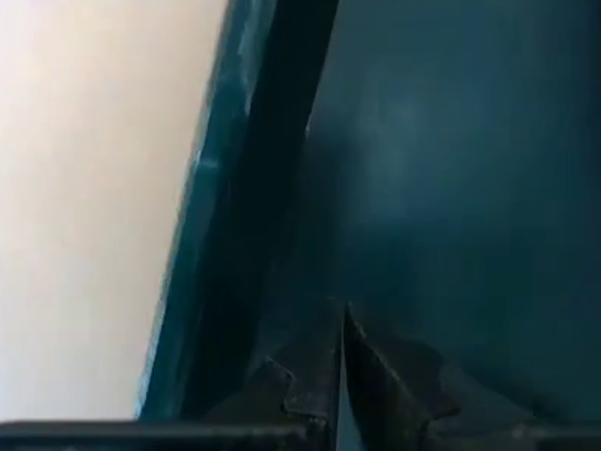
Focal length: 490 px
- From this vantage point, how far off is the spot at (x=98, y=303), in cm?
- 13.1 cm, roughly.
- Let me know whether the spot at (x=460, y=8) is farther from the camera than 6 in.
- No.
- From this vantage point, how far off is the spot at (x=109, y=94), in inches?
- The spot at (x=109, y=94) sits about 5.0 in away.
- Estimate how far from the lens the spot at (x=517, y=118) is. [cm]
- Looks like 12.3 cm.
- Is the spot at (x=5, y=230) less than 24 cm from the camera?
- Yes.
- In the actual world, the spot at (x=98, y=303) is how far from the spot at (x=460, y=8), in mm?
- About 121 mm apart.
